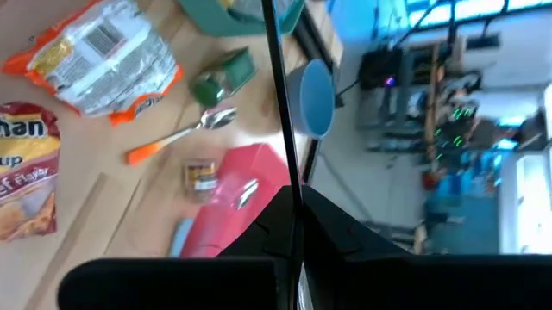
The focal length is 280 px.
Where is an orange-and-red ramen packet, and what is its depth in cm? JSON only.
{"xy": [29, 132], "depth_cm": 20.9}
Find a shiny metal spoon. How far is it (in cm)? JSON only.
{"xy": [216, 119], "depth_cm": 39.8}
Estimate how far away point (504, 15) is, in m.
3.35
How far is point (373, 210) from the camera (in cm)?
413.1
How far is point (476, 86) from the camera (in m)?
3.46
